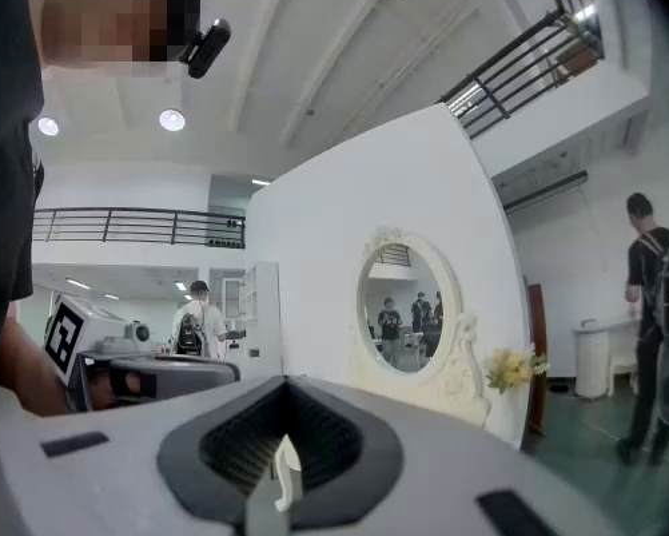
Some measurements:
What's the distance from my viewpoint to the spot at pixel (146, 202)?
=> 309.0 centimetres
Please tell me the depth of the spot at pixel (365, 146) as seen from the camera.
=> 115.2 centimetres
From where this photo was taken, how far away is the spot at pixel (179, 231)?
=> 330.1 centimetres
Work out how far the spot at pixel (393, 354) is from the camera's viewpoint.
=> 90.5 centimetres
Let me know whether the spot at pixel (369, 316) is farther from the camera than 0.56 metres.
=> yes
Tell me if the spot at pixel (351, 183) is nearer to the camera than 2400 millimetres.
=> yes
